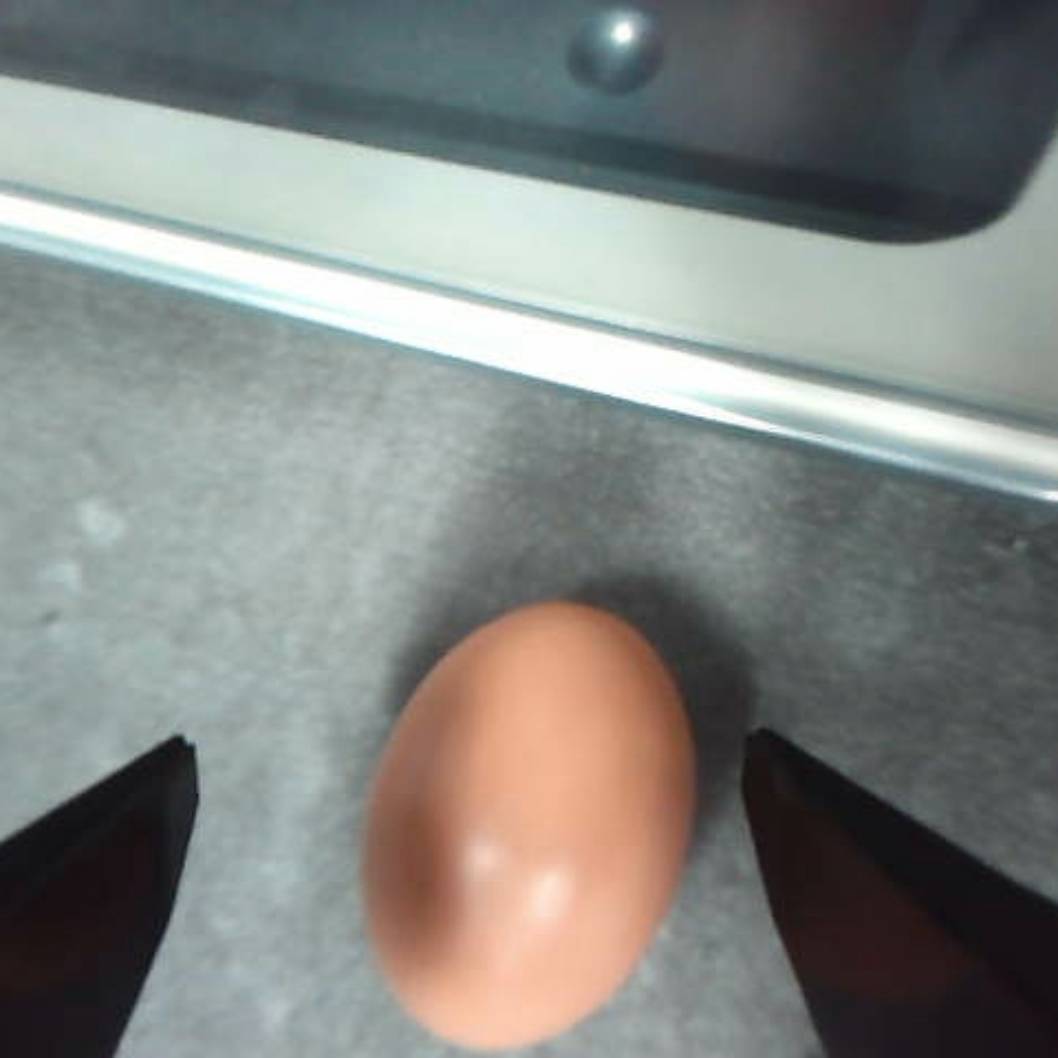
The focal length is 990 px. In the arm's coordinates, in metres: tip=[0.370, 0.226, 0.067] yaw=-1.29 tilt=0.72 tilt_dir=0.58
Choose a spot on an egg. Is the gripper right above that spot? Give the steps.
Egg: pixel (530, 823)
Where the gripper would land: (487, 768)
Gap right in the image ≈ 0.005 m
Gap up in the image ≈ -0.007 m
Image right, in the arm's axes = (cos(yaw), sin(yaw)) = (cos(-1.29), sin(-1.29)) = (0.277, -0.961)
Image up, in the arm's axes = (-sin(yaw), cos(yaw)) = (0.961, 0.277)
Move = gap right * image right + gap up * image up = 0.005 * (0.277, -0.961) + (-0.007) * (0.961, 0.277) = (-0.005, -0.007) m
New position = tip + move = (0.370, 0.226) + (-0.005, -0.007) = (0.365, 0.219) m
Distance to move = sqrt((-0.005)^2 + (-0.007)^2) = 0.009 m
Lined up (within 0.02 m)? 0.009 < 0.02, so yes
